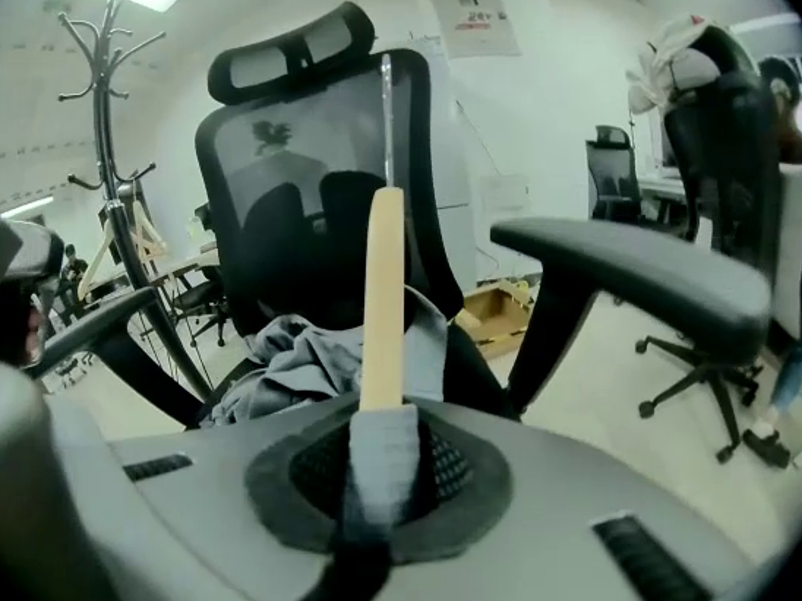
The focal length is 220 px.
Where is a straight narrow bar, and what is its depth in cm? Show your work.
Pixel: (382, 293)
Edge pixels: (365, 297), (405, 299)
Size in pixels = sqrt((405 - 365)^2 + (299 - 297)^2) = 40 px
Physical size: about 1.6 cm
Distance from the camera = focal length * physical size / size in pixels = 220 * 1.6 / 40 = 8.8 cm
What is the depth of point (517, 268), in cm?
135.9
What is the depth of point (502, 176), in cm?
117.4
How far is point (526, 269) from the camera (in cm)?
135.4
